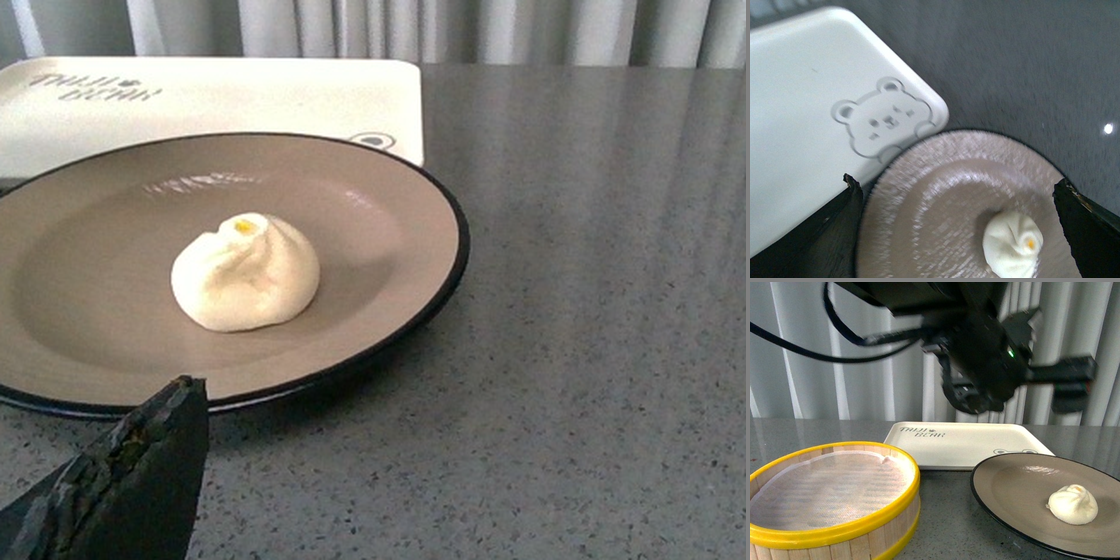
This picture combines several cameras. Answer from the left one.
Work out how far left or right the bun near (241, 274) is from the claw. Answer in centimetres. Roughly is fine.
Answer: left by 8 cm
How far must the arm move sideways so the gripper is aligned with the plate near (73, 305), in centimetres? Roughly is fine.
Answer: left by 16 cm
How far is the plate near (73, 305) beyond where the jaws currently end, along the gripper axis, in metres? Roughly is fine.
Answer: 0.16 m
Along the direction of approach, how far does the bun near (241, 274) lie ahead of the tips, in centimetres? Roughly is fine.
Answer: 15 cm
